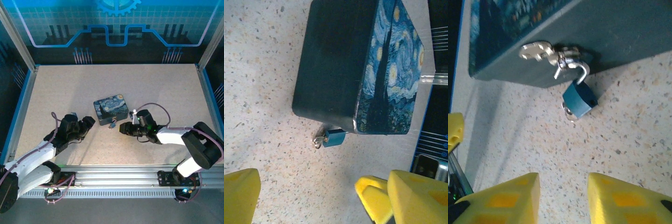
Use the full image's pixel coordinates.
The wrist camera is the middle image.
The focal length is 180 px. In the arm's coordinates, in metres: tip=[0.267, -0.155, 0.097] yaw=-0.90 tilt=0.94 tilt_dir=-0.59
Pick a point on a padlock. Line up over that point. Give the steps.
Padlock: pixel (335, 137)
Where the gripper would land: (238, 139)
Offset right in the image ~ 0.113 m
Offset up in the image ~ -0.028 m
Image right, in the arm's axes = (cos(yaw), sin(yaw)) = (cos(-0.90), sin(-0.90)) = (0.622, -0.783)
Image up, in the arm's axes = (-sin(yaw), cos(yaw)) = (0.783, 0.622)
Move = offset right * image right + offset up * image up = 0.113 * (0.622, -0.783) + (-0.028) * (0.783, 0.622) = (0.048, -0.106) m
New position = tip + move = (0.267, -0.155) + (0.048, -0.106) = (0.315, -0.261) m
Length of the move = sqrt(0.048**2 + (-0.106)**2) = 0.116 m
Lined up before the move (within 0.02 m)? 0.116 >= 0.02, so no
